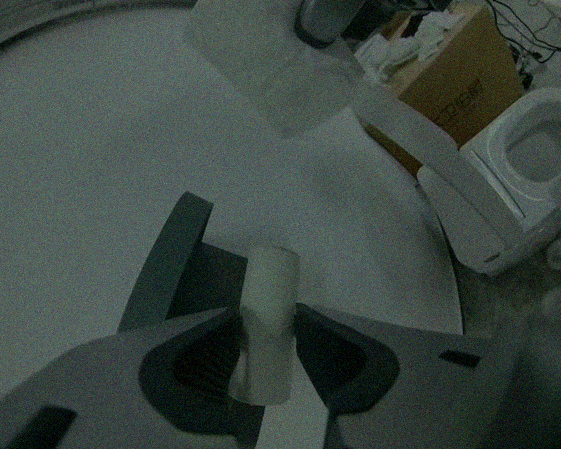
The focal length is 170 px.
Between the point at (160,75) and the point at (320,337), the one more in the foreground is the point at (320,337).
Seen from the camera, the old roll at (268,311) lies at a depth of 11.1 centimetres.
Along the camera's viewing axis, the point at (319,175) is 37.1 centimetres out.
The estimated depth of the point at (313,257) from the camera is 27.0 centimetres.
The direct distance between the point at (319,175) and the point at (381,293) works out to 28.0 centimetres.
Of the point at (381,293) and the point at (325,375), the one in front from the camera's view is the point at (325,375).
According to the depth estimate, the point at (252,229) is 23.3 centimetres from the camera.
